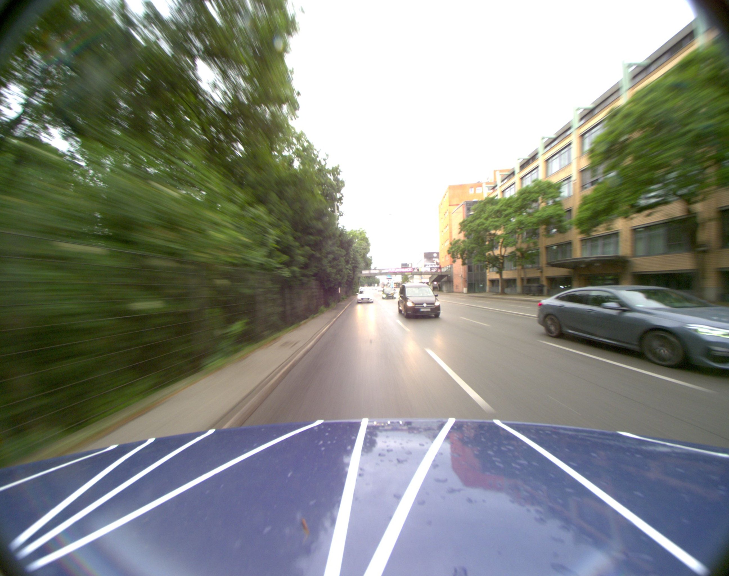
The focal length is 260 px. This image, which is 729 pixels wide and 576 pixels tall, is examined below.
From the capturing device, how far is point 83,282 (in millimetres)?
3170

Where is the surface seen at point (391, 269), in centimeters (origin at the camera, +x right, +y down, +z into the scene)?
(633, -519, 6206)

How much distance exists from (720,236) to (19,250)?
3321cm

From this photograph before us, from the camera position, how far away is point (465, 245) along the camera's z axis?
38.3 metres

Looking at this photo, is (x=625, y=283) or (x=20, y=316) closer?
(x=20, y=316)

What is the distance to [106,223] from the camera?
10.9 ft

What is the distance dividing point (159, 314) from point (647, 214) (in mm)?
34551

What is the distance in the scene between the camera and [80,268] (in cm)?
333

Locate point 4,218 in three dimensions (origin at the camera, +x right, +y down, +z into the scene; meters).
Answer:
(-4.58, -0.92, 3.25)

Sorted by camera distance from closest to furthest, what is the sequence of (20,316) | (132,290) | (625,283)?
(20,316)
(132,290)
(625,283)

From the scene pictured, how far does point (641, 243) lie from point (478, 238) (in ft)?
53.4

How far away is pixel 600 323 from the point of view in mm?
5631

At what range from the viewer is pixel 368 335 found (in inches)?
355

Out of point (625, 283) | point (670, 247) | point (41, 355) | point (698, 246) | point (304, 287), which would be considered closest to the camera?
point (41, 355)

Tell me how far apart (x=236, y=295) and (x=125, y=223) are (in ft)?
9.39

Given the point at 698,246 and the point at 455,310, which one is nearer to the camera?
the point at 455,310

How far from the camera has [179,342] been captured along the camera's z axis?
536 centimetres

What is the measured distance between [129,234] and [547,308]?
9.75 m

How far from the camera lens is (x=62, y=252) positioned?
10.3 feet

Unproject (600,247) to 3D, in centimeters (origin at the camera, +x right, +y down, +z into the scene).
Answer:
(2577, -475, 2815)

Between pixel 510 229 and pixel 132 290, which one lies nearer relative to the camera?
pixel 132 290

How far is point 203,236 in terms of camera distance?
4.85 m

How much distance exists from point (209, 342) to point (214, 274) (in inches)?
51.5
